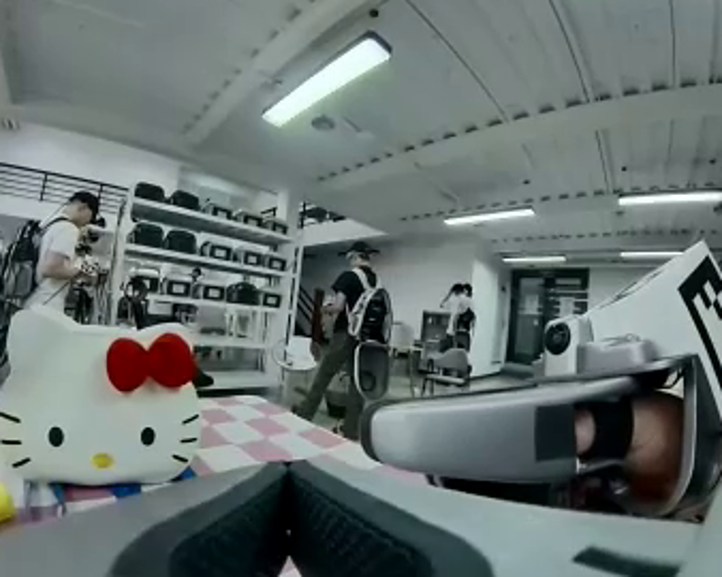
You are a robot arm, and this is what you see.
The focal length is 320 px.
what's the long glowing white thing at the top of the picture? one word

light

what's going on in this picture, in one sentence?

A wrist or gripper camera looks across a checkered table with a Hello Kitty item on it, in a white room where several people stand near shelves and chairs.

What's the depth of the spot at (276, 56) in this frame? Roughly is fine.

2.0 m

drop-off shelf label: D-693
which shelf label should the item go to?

It should go to shelf D-693.

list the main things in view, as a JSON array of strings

["white cat-face object with a red bow", "pink and white checkered surface", "shelving rack with dark cases", "people", "backpacks", "chairs", "ceiling lights", "grey gripper device"]

